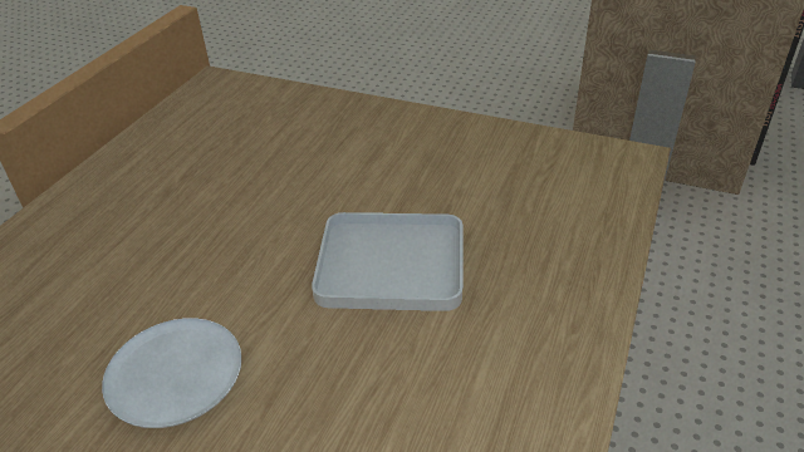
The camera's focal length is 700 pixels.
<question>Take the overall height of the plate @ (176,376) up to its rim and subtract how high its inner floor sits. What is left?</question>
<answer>approximately 1.0 centimetres</answer>
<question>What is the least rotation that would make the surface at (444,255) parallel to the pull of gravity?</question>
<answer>approximately 90 deg</answer>
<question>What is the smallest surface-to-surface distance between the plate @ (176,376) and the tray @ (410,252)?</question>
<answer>approximately 13.1 centimetres</answer>
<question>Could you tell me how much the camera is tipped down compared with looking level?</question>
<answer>approximately 40 deg</answer>
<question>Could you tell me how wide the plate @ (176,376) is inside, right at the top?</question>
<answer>approximately 18.3 centimetres</answer>
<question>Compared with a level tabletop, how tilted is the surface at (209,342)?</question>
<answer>approximately 0 deg</answer>
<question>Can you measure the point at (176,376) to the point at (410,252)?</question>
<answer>approximately 40.1 centimetres</answer>
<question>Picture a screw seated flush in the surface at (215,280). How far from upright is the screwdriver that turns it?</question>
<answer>approximately 0 deg</answer>
